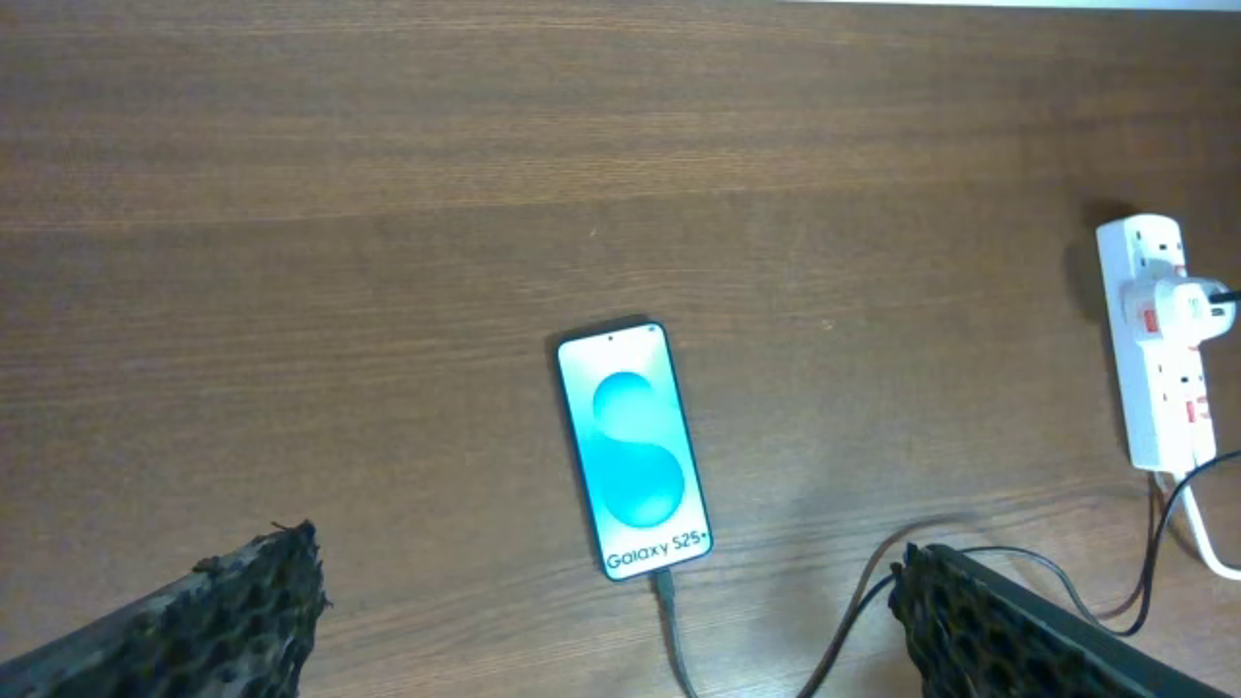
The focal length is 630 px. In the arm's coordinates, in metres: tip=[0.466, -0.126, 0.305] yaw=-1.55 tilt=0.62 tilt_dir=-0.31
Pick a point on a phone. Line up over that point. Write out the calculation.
Phone: at (617, 377)
Where the gripper would land: (505, 464)
Error right in the image ≈ 0.069 m
Error up in the image ≈ 0.058 m
Image right, in the arm's axes = (cos(yaw), sin(yaw)) = (cos(-1.55), sin(-1.55)) = (0.021, -1.000)
Image up, in the arm's axes = (-sin(yaw), cos(yaw)) = (1.000, 0.021)
Move = error right × image right + error up × image up = 0.069 × (0.021, -1.000) + 0.058 × (1.000, 0.021) = (0.059, -0.068) m
Goal = tip + move = (0.466, -0.126) + (0.059, -0.068) = (0.525, -0.194) m
Length of the move = √(0.059² + (-0.068)²) = 0.090 m
Already lined up (within 0.02 m)? 0.090 ≥ 0.02, so no
